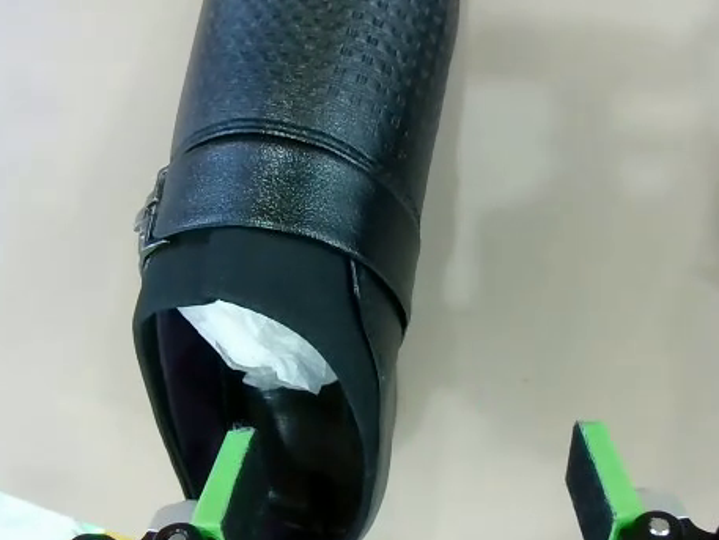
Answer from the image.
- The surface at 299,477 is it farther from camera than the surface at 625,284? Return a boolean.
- false
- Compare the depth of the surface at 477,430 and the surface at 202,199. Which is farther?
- the surface at 477,430
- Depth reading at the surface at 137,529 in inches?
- ~11.9 inches
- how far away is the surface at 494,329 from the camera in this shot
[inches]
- ~8.4 inches
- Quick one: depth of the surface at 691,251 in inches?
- ~7.3 inches
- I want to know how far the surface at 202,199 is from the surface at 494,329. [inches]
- ~5.0 inches
